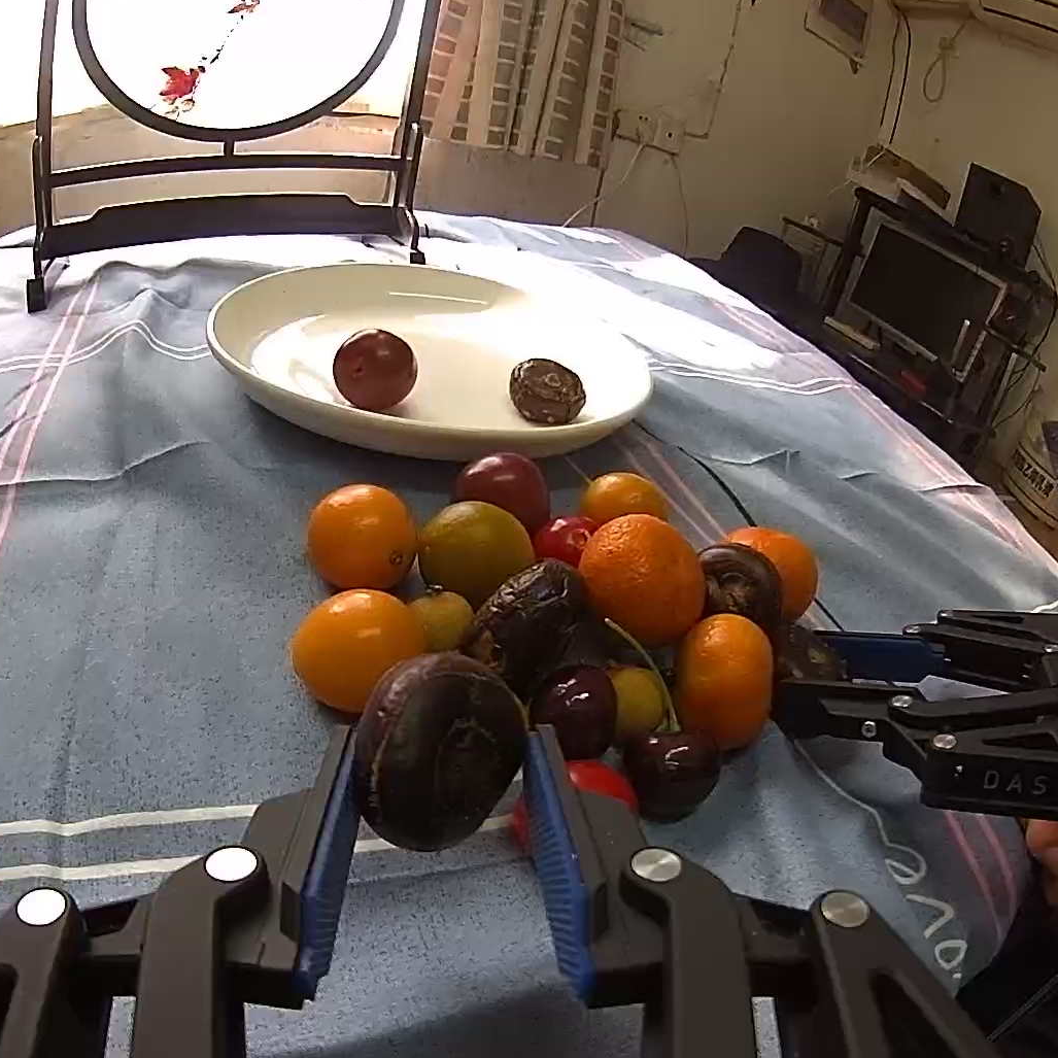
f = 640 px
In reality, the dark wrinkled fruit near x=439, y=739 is 3.0cm wide.
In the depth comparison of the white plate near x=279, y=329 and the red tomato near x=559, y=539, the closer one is the red tomato.
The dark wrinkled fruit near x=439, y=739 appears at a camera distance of 10.8cm.
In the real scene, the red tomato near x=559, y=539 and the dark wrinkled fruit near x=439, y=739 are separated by 12.9cm, point to point.
